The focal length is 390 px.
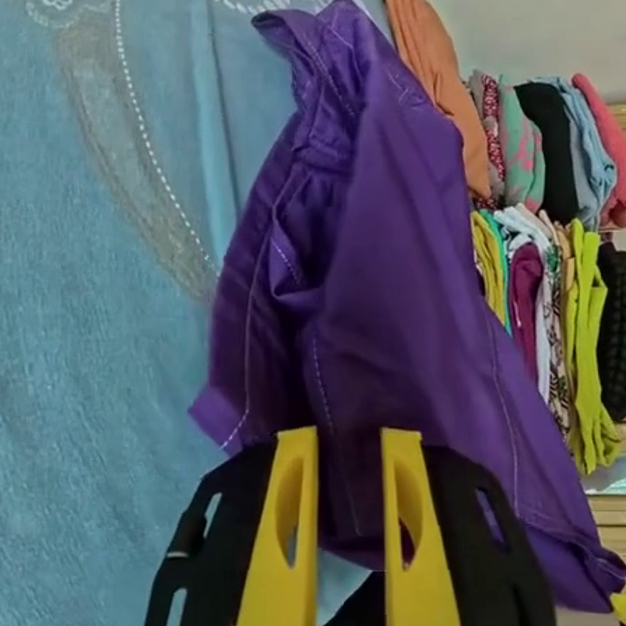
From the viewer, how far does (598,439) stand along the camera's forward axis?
562mm

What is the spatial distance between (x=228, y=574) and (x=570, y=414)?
0.738 meters

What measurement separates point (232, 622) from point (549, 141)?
52.59 inches

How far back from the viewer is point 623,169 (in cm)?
95.0

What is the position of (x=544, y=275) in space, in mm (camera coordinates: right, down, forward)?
(408, -91, 651)

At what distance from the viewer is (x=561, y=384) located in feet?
2.030

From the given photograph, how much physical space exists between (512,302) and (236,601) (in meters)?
0.726

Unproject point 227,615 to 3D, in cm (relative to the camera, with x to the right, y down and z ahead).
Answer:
(-1.8, 5.4, 5.7)

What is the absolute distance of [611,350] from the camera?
92.7cm

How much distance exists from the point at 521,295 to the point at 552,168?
0.615m

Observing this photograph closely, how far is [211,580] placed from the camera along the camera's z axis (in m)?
0.064

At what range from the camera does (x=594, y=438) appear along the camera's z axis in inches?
22.22

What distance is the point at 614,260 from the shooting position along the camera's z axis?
0.959 metres

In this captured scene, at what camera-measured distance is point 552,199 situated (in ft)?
3.374

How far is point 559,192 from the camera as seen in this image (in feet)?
3.332

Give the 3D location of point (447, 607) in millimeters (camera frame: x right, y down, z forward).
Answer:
(26, 54, 56)
